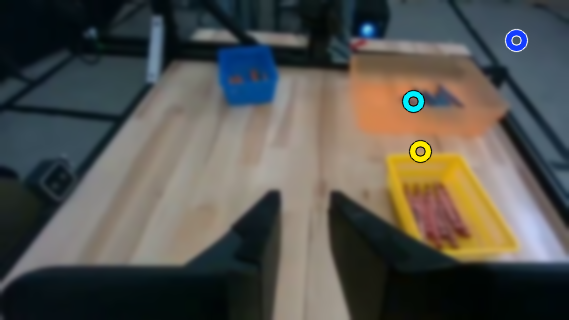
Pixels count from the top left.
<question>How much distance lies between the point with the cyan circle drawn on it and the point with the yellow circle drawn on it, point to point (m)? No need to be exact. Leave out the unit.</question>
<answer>0.15</answer>
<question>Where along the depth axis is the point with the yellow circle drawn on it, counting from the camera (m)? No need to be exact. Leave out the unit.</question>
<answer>0.50</answer>
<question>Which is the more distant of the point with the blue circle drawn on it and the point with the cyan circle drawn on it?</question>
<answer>point with the blue circle drawn on it</answer>
